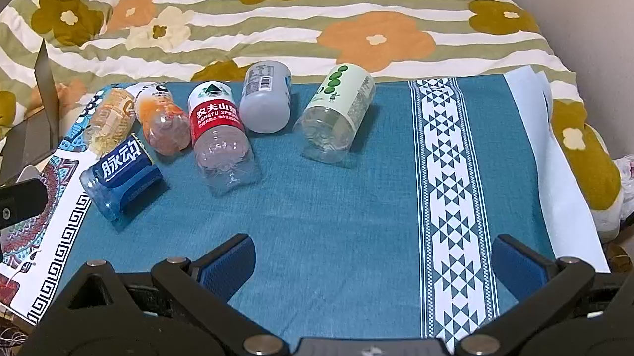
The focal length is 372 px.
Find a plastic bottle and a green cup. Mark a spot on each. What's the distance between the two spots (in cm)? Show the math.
Plastic bottle: at (219, 138), depth ~ 35.5 cm
Green cup: at (335, 113), depth ~ 37.6 cm
Gap in the image plane ~ 12.1 cm
Depth gap = 37.6 - 35.5 = 2.1 cm
Total distance = sqrt(gap in the image plane**2 + depth gap**2) = sqrt(12.1**2 + 2.1**2) = 12.3 cm
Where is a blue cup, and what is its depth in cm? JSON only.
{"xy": [122, 179], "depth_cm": 32.5}
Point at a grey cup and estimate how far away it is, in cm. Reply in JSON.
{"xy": [265, 98], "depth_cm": 39.8}
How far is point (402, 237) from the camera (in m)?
0.346
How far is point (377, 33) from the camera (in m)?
0.913
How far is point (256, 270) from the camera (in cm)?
32.0
